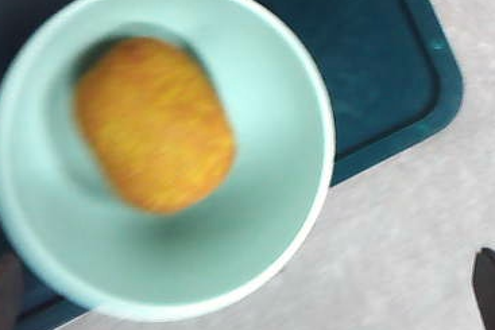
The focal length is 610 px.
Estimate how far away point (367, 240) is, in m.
0.296
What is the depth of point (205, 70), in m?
0.268
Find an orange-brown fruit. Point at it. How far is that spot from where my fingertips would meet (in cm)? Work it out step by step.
Where the fingertips would meet: pixel (255, 268), depth ≈ 12.3 cm
Orange-brown fruit: pixel (155, 143), depth ≈ 22.7 cm
Ahead = object depth - fingertip depth = 22.7 - 12.3 = 10.4 cm
Right of the fingertips ≈ -3.6 cm
Down from the fingertips ≈ -2.2 cm
Distance = √(ahead² + right² + down²) = √(10.4² + (-3.6)² + (-2.2)²) = 11.2 cm
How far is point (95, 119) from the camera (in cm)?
22.7
